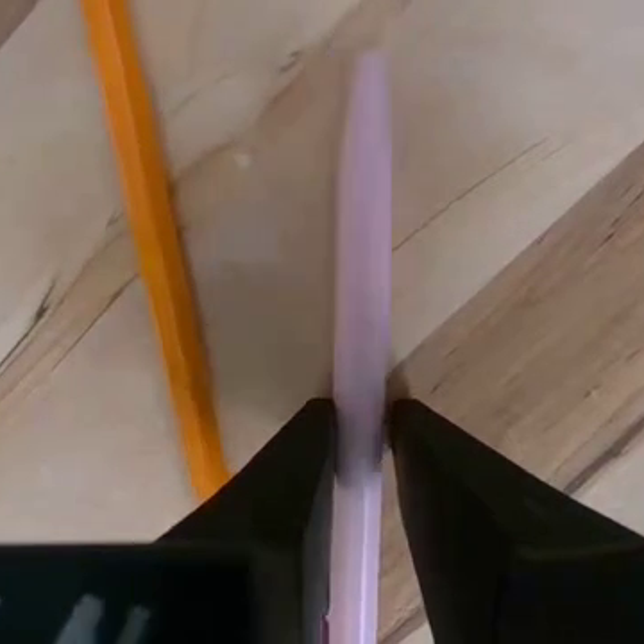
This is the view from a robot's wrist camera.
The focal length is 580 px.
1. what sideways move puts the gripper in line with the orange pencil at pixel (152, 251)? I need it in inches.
left by 1.5
